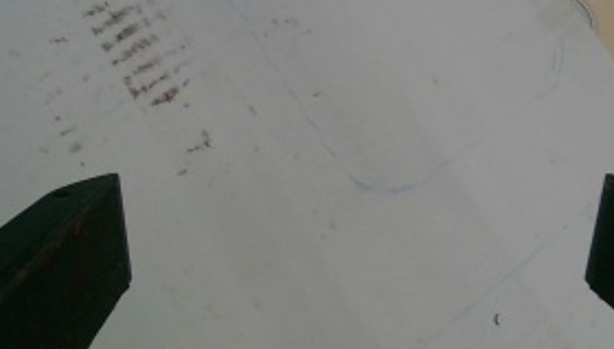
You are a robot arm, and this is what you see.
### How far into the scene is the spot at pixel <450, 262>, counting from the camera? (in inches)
10.6 in

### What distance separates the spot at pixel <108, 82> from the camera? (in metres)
0.263 m

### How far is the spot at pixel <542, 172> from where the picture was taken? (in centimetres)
29.1 cm

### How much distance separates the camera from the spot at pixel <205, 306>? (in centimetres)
24.6 cm

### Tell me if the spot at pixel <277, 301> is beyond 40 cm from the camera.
no

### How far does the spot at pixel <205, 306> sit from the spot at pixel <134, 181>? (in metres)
0.075 m

